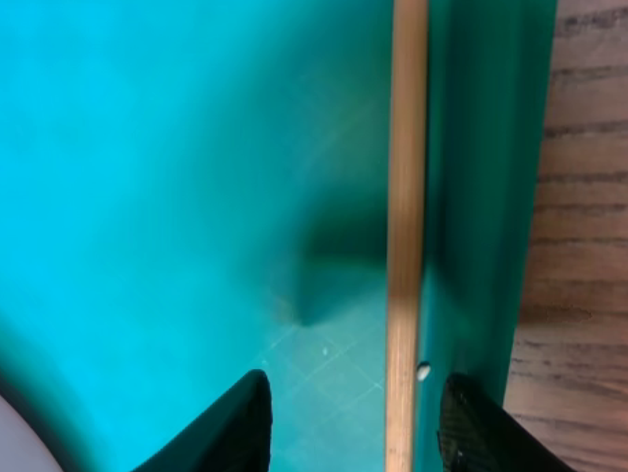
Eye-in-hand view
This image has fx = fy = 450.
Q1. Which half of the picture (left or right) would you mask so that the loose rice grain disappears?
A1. right

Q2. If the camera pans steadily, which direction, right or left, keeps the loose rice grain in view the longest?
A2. right

